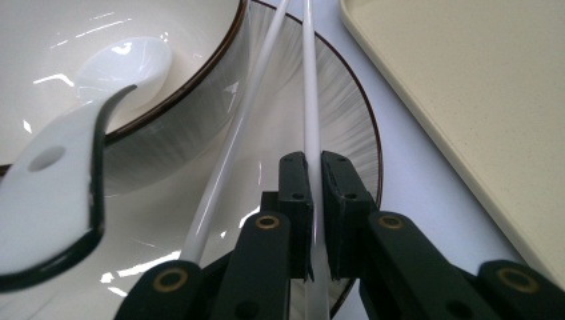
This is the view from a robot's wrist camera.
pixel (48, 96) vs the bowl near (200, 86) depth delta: 0.046 m
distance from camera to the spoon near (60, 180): 0.046 m
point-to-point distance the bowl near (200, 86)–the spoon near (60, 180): 0.037 m
